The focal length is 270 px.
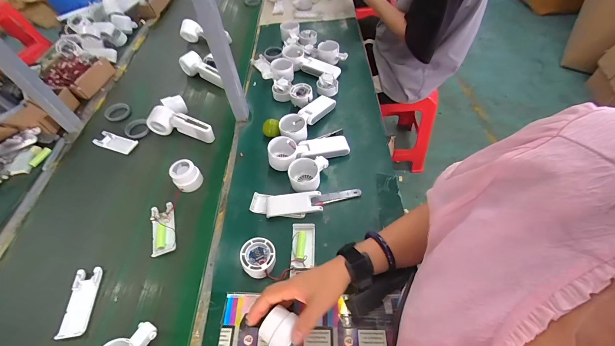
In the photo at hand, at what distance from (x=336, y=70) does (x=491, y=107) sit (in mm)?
1297

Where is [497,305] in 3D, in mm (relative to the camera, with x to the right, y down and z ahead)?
(153, 107, 222)

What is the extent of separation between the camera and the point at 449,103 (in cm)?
163.0

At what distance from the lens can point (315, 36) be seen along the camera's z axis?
2.793 feet

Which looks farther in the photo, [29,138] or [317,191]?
[29,138]

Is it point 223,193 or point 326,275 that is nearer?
point 326,275

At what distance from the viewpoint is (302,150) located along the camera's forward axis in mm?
568

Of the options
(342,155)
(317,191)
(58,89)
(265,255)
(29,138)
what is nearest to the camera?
(265,255)

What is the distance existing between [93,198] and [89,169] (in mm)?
86

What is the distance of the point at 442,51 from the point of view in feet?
2.82

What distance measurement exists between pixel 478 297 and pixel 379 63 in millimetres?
929

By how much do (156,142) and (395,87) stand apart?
2.629 feet

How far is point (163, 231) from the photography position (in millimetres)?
517

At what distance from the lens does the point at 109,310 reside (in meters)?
0.45

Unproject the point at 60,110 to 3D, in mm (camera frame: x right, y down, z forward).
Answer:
(-580, -148, 645)

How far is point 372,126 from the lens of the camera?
2.072 ft

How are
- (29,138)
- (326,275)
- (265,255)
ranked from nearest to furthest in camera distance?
(326,275)
(265,255)
(29,138)

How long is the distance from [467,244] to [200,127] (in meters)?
0.58

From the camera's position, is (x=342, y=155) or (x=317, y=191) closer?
(x=317, y=191)

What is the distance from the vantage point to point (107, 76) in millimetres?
814

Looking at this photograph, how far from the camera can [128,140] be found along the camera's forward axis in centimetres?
67.7

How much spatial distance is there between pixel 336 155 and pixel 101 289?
488mm

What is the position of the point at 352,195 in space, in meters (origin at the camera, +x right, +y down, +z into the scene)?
(0.087, 0.042, 0.528)
